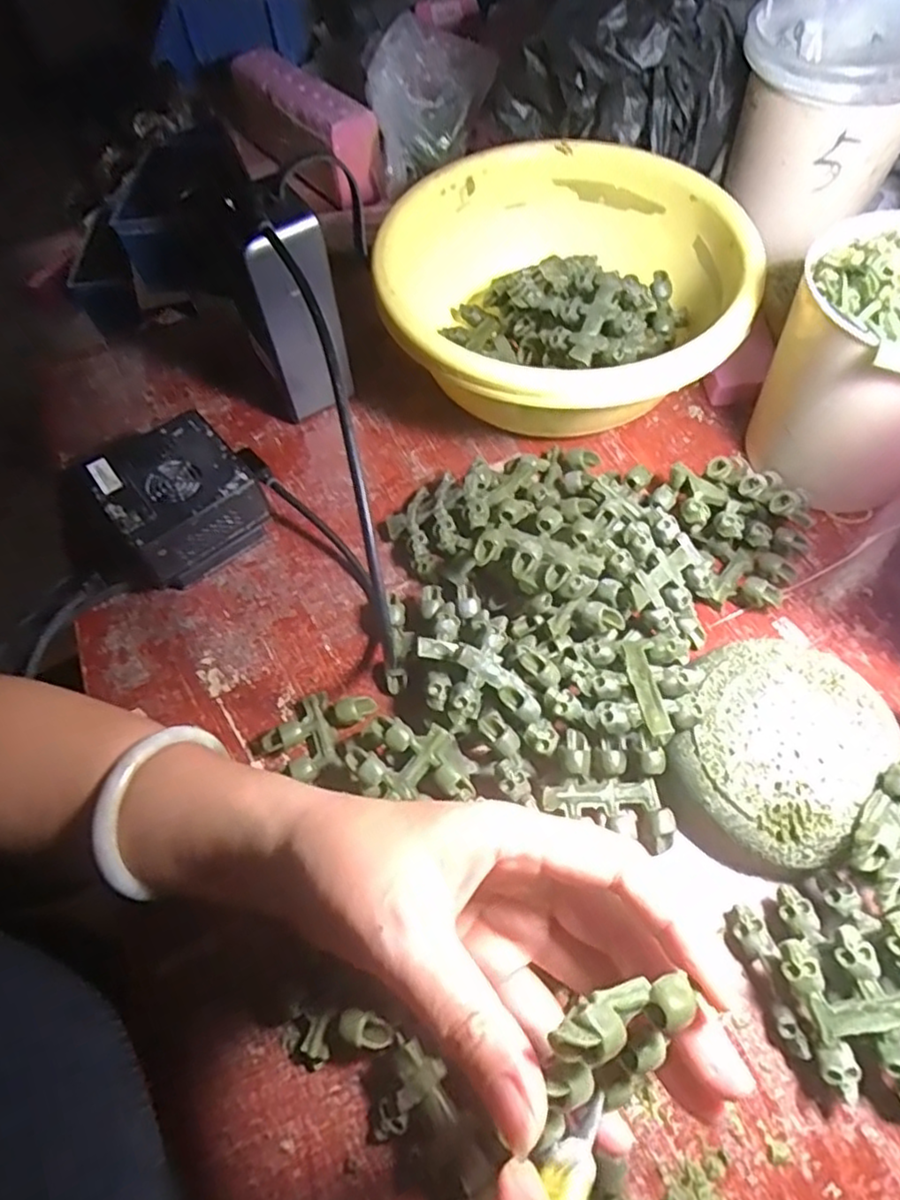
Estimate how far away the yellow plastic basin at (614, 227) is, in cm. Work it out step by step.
Opposite edges: (372, 279), (765, 279)
Real span: about 25.5 cm
Span in the image = 765 - 372 = 393 px
Focal length: about 660 px
Distance from the camera = focal length * real span / span in the image = 660 * 25.5 / 393 = 42.8 cm
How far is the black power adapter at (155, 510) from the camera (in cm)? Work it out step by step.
Opposite edges: (92, 564), (261, 487)
Real span: about 11.0 cm
Span in the image = sqrt((261 - 92)^2 + (564 - 487)^2) = 186 px
Distance from the camera = focal length * real span / span in the image = 660 * 11.0 / 186 = 39.0 cm
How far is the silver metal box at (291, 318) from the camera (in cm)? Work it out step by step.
Opposite edges: (280, 222), (321, 413)
Real span: about 11.8 cm
Span in the image = sqrt((321 - 280)^2 + (413 - 222)^2) = 195 px
Distance from the camera = focal length * real span / span in the image = 660 * 11.8 / 195 = 39.9 cm
